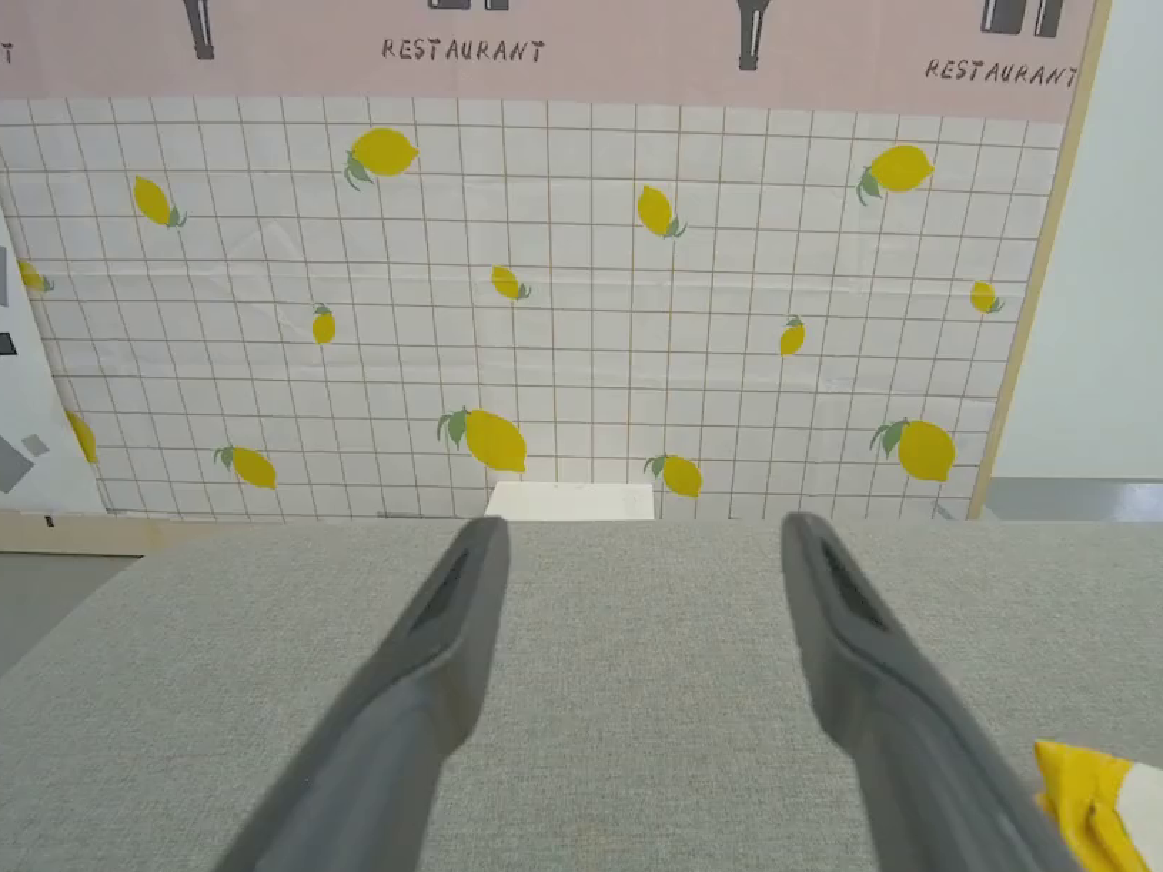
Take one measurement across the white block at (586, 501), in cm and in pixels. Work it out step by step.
Actual span ≈ 21.8 cm
Opposite edges: (488, 501), (652, 501)
Apparent span = 652 - 488 = 164 px
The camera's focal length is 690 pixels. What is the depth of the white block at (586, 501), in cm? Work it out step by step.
Depth = focal length × actual span / apparent span = 690 × 21.8 / 164 = 91.7 cm
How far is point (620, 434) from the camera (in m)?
0.941
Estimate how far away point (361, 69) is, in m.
0.742
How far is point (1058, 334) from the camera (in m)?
1.065
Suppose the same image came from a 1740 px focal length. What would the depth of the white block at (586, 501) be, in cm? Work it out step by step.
Depth = focal length × actual span / apparent span = 1740 × 21.8 / 164 = 231.3 cm
